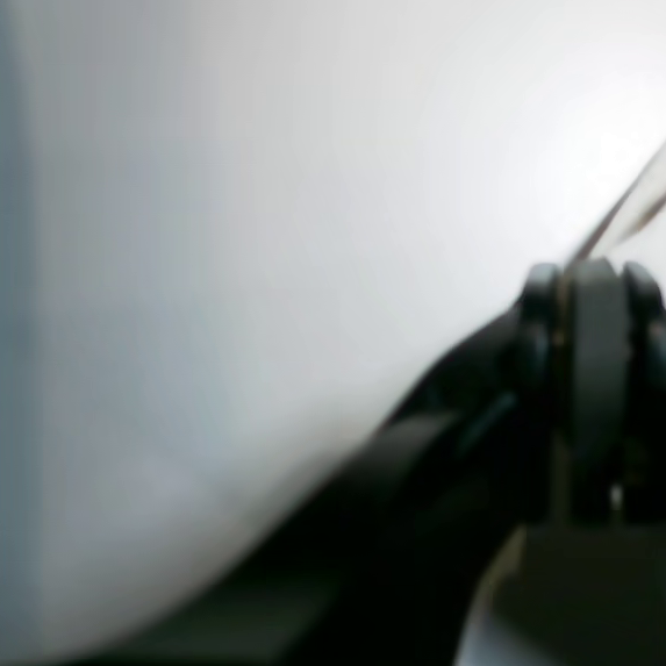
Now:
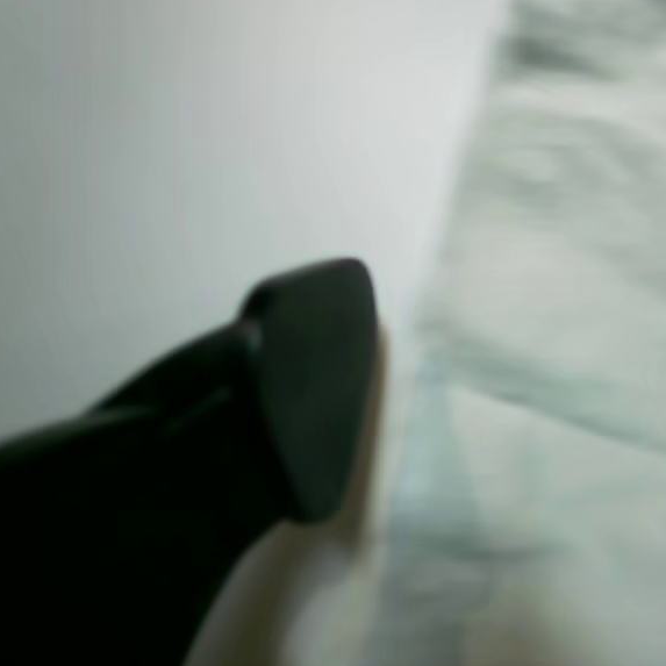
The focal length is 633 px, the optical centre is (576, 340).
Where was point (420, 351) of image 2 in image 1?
out of view
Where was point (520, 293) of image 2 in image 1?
out of view
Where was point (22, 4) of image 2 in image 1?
out of view
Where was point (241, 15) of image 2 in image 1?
out of view
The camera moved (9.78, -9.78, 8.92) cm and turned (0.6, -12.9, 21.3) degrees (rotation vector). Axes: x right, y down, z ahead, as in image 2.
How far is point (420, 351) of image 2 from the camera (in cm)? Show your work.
Match in image 1: out of view, so can't triangulate
Estimated depth ≈ 13.3 cm
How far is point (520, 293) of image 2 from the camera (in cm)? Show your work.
Match in image 1: out of view, so can't triangulate
Estimated depth ≈ 13.4 cm
